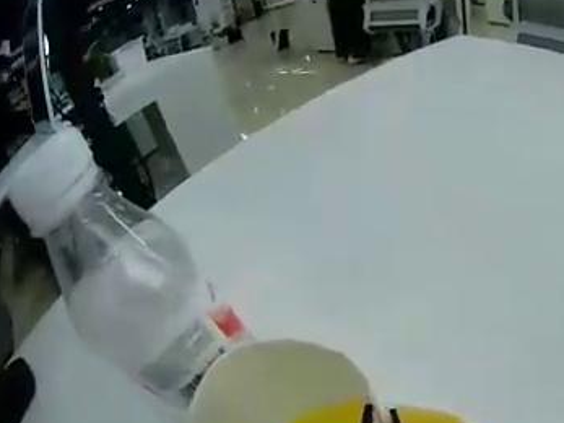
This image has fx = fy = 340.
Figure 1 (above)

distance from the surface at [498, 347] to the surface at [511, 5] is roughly 233.2 centimetres
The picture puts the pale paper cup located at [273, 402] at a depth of 12.0 centimetres.
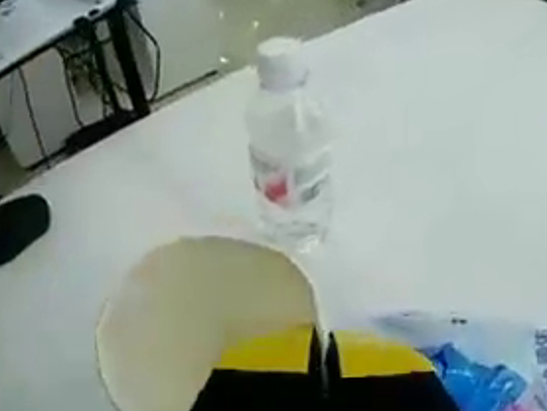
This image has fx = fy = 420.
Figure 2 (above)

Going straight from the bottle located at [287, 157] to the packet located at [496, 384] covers 19.5 centimetres.
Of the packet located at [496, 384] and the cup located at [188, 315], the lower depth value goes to the cup.
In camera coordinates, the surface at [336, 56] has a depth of 60.7 centimetres.
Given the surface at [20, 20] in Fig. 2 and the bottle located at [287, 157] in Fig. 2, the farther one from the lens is the surface at [20, 20] in Fig. 2.
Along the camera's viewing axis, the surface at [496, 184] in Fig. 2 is 37.8 centimetres out.
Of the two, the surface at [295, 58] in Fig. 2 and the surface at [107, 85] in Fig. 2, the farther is the surface at [107, 85] in Fig. 2.
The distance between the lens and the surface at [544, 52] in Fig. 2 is 56.5 centimetres.
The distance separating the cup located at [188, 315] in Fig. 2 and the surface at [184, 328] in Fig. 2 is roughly 0.5 centimetres.
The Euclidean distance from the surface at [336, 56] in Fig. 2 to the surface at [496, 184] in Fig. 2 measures 33.8 centimetres.
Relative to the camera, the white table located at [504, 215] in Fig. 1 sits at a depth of 23.5 centimetres.
